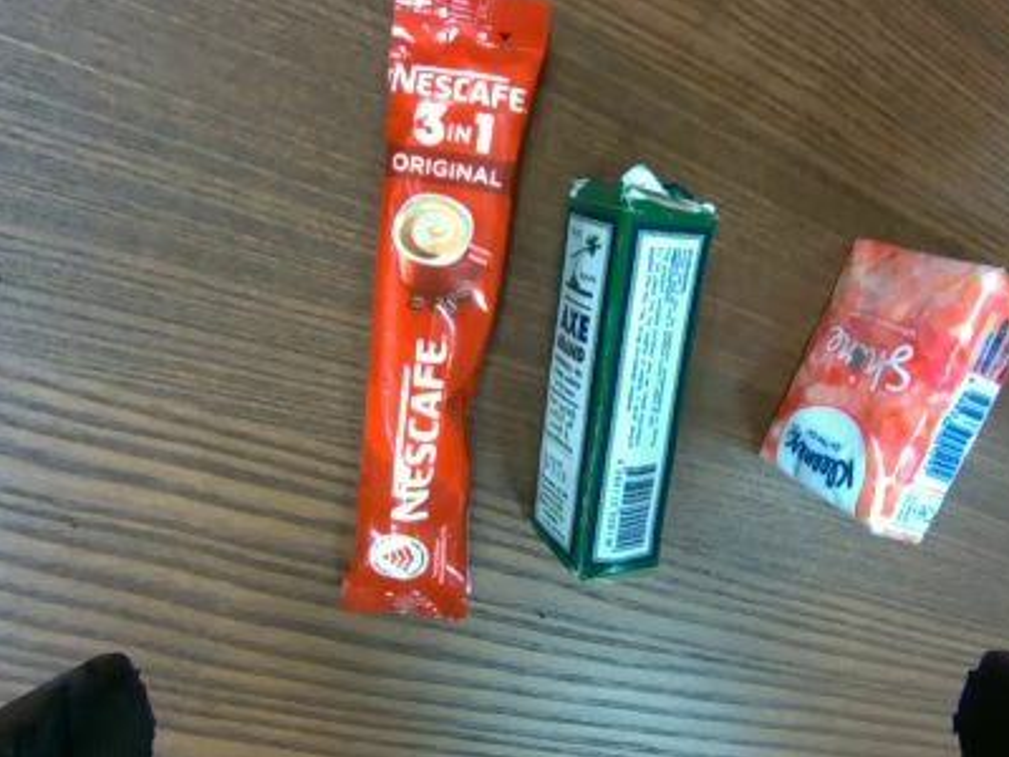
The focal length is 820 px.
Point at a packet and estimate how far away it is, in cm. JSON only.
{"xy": [929, 316], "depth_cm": 21.4}
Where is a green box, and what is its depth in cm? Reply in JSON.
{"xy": [644, 225], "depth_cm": 18.2}
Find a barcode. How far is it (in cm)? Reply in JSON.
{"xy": [969, 410], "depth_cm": 21.2}
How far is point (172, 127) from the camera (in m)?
0.173
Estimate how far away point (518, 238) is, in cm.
20.9
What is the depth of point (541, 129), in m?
0.201
